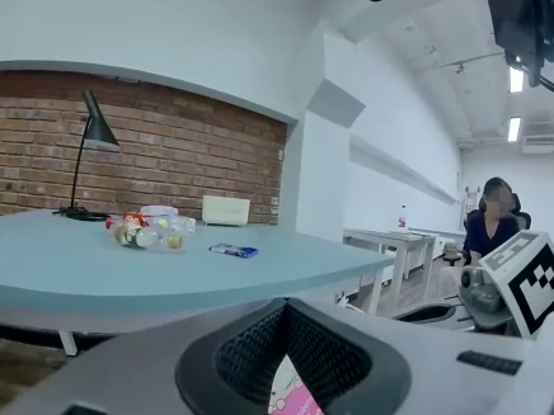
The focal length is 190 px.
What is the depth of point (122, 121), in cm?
70.1
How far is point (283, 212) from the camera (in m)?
1.156
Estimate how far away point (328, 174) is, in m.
1.165
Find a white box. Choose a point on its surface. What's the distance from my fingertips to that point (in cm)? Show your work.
Where the fingertips would meet: at (298, 292), depth ≈ 11.0 cm
White box: at (225, 211), depth ≈ 80.3 cm
Ahead = object depth - fingertip depth = 80.3 - 11.0 = 69.3 cm
Right of the fingertips ≈ -26.6 cm
Down from the fingertips ≈ -2.4 cm
Straight-line distance = sqrt(ahead^2 + right^2 + down^2) = sqrt(69.3^2 + (-26.6)^2 + (-2.4)^2) = 74.3 cm
